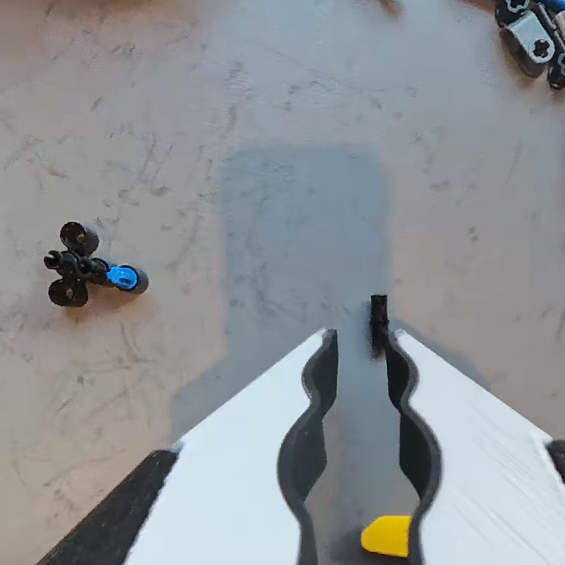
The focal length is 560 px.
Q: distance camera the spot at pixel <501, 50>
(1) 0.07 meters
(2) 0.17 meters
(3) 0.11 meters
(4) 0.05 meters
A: (2) 0.17 meters
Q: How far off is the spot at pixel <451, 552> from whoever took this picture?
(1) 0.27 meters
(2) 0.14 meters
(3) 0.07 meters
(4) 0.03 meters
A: (3) 0.07 meters
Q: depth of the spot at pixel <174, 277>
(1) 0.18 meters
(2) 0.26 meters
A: (1) 0.18 meters
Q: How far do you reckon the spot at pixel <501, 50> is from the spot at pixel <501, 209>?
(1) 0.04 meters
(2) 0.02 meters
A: (1) 0.04 meters
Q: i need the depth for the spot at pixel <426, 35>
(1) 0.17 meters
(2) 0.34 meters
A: (1) 0.17 meters
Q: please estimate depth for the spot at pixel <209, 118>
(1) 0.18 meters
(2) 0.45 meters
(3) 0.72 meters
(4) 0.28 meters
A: (1) 0.18 meters
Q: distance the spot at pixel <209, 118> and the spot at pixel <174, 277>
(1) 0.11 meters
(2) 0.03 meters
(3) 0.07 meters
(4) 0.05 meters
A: (4) 0.05 meters
